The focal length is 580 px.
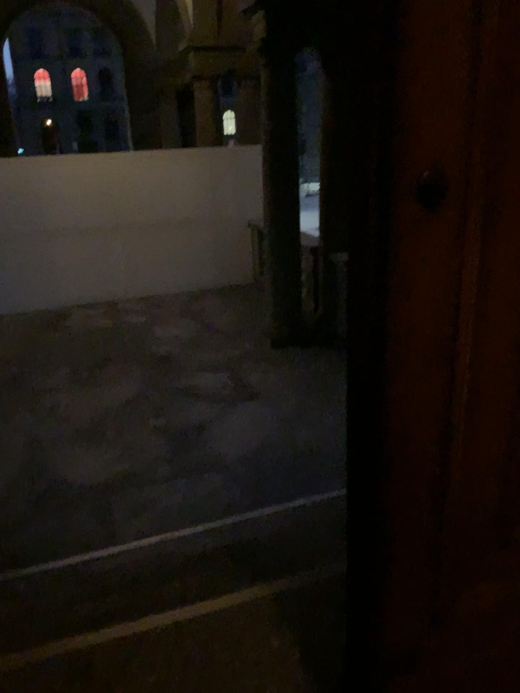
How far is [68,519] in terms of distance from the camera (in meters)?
3.72

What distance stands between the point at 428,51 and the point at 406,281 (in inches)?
15.2

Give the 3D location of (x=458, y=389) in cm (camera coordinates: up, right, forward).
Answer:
(-10, 41, 118)

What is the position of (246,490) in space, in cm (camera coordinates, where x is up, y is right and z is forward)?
(-103, -8, 393)

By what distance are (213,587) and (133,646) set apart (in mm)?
424

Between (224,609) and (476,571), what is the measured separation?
936 mm

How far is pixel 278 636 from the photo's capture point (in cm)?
185

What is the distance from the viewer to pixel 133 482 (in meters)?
4.12

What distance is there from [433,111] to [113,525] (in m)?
3.30

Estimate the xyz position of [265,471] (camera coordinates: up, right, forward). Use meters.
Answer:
(-0.95, 0.05, 4.16)

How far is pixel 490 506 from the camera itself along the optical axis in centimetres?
136

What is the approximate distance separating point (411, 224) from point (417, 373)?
11.8 inches

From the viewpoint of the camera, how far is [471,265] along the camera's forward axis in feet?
3.61

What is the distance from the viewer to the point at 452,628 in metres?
1.43

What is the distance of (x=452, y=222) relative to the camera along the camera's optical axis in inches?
41.9

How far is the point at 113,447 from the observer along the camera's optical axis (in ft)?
15.2

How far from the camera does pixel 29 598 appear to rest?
2461 mm

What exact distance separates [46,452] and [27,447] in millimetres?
212
